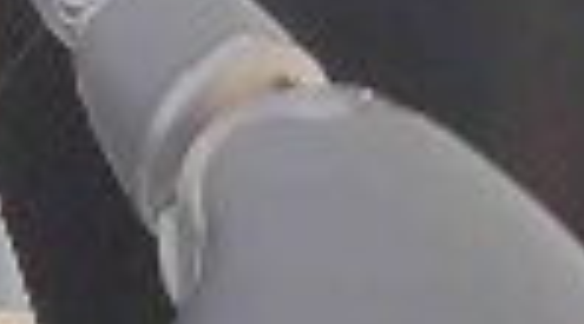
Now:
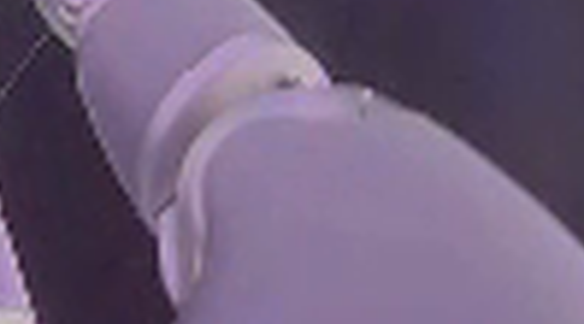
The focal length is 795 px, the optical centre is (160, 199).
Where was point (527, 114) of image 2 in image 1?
[521, 110]
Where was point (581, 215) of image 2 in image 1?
[575, 209]
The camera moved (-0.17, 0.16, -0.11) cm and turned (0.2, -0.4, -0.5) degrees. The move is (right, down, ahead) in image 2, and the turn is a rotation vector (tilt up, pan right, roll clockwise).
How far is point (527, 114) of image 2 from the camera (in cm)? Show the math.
Match in image 1: (521, 110)
Lens distortion: too large to triangulate
Estimated depth ≈ 107.6 cm
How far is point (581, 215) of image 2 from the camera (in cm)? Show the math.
Match in image 1: (575, 209)
Lens distortion: too large to triangulate
Estimated depth ≈ 109.8 cm
